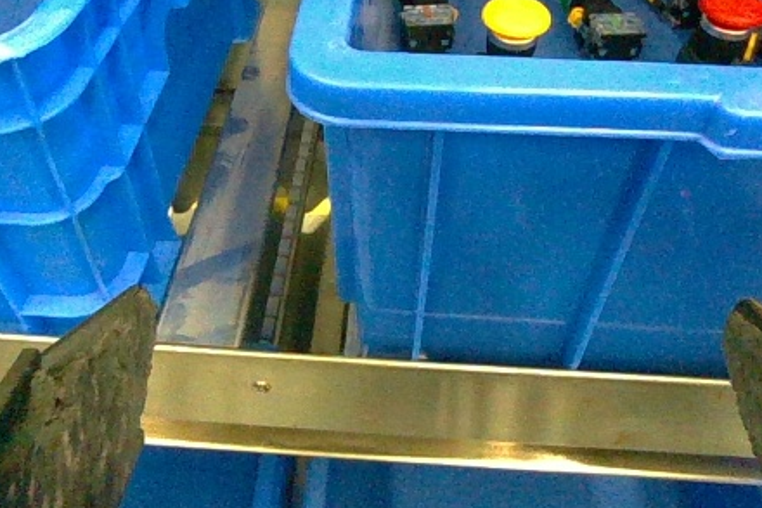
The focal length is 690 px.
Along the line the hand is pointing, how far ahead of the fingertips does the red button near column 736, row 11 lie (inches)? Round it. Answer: about 14 inches
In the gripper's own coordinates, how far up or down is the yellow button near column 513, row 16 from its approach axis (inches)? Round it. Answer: down by 3 inches
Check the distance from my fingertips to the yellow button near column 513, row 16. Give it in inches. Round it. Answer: about 14 inches
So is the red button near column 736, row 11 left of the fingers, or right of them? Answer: right
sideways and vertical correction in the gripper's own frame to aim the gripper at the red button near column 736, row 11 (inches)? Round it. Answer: right by 9 inches; down by 3 inches
